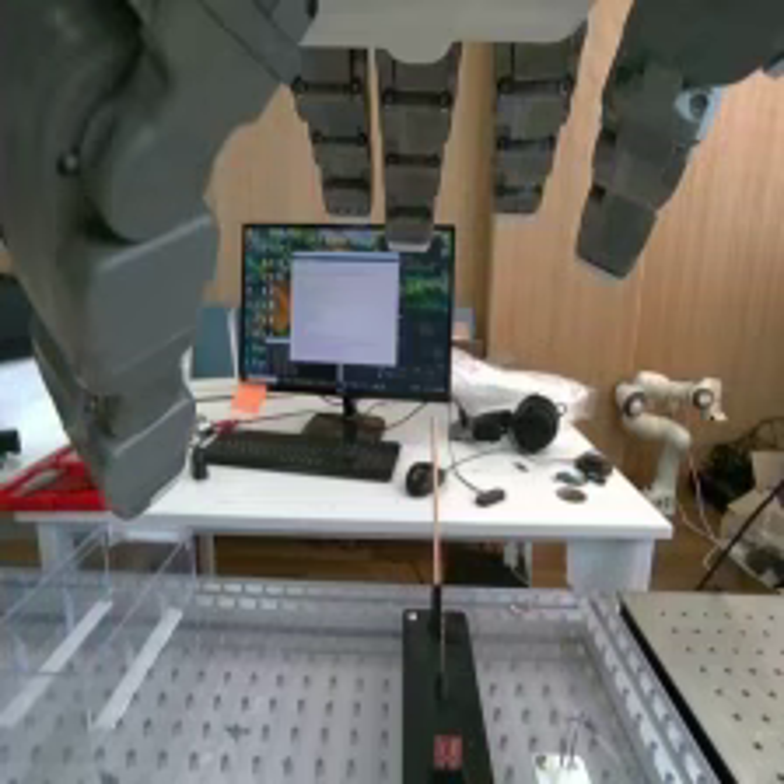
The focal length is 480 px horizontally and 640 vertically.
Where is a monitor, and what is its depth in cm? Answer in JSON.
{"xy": [337, 313], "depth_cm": 120.3}
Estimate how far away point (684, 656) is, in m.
0.487
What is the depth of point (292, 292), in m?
1.216
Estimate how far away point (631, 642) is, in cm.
49.8
